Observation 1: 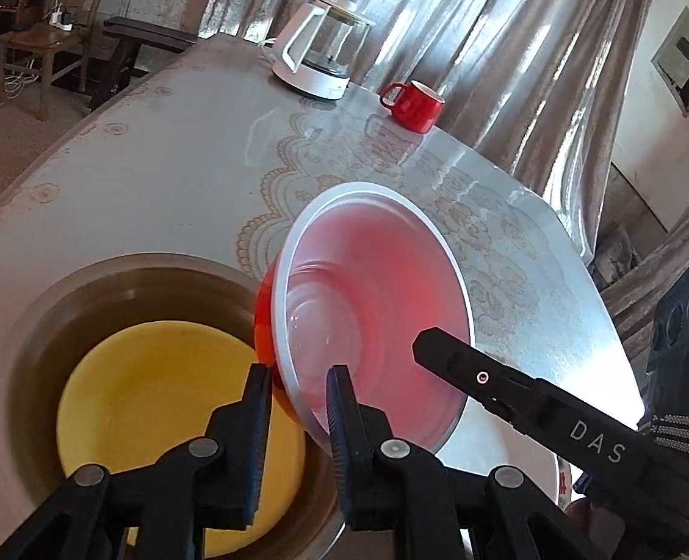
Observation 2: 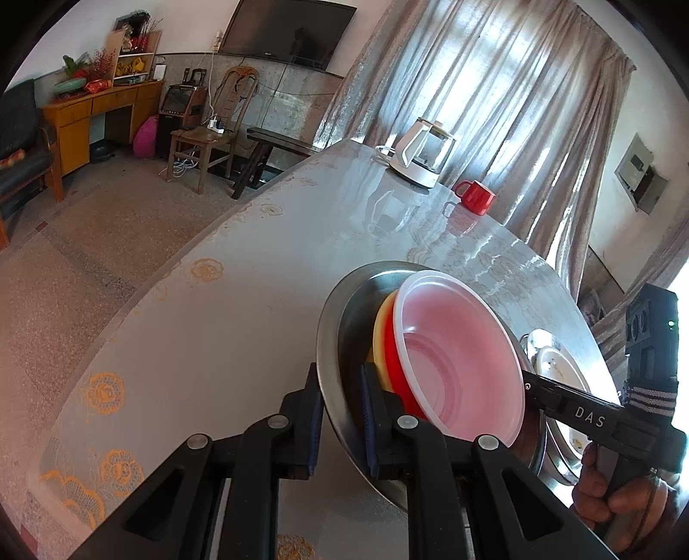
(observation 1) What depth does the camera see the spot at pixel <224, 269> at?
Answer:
20.1 centimeters
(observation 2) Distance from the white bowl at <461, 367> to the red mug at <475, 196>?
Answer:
66.4 centimeters
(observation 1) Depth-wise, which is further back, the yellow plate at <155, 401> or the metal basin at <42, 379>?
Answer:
The yellow plate
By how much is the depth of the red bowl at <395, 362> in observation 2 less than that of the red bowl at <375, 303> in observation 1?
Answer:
8.5 centimeters
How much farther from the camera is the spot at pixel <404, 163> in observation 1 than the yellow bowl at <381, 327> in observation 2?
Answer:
43.2 centimeters
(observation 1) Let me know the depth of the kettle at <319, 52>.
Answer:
52.8 centimeters
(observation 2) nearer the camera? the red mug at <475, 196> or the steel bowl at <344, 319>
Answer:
The steel bowl
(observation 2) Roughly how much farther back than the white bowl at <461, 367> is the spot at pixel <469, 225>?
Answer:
40.1 centimeters
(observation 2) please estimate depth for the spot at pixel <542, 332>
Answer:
25.9 centimeters
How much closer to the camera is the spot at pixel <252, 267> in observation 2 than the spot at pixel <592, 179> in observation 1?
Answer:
136.8 centimeters
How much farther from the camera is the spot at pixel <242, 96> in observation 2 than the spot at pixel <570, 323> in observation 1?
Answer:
90.9 centimeters
